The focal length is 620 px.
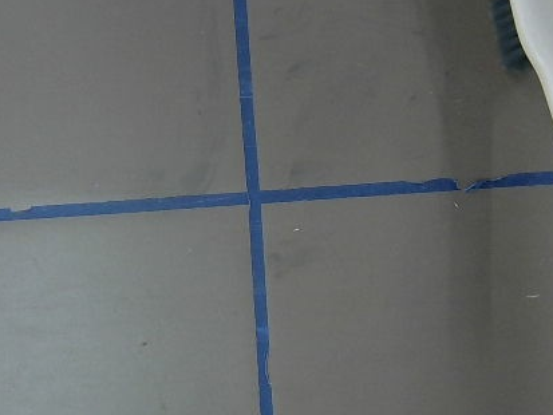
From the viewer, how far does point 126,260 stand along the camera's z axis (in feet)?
1.58

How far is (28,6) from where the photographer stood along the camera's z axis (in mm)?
464

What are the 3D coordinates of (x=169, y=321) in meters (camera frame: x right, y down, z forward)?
(-0.085, 0.091, 0.485)

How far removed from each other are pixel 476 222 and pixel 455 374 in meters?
0.12

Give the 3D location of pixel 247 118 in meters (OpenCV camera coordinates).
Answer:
(-0.023, -0.068, 0.474)

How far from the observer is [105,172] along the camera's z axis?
0.47 meters

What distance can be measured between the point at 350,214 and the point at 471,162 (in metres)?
0.10

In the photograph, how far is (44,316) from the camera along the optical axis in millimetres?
482

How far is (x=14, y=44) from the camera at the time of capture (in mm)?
466

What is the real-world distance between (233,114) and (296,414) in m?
0.24

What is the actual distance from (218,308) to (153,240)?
74 millimetres

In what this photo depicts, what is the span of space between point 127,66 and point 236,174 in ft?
0.39

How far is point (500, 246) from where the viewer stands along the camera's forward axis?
487 millimetres

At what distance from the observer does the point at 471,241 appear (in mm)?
486

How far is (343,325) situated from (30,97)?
30.2cm

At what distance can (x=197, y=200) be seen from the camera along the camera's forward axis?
47.8cm

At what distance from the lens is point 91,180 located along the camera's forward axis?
475mm

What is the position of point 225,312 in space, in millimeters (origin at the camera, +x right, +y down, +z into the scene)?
(-40, 83, 486)
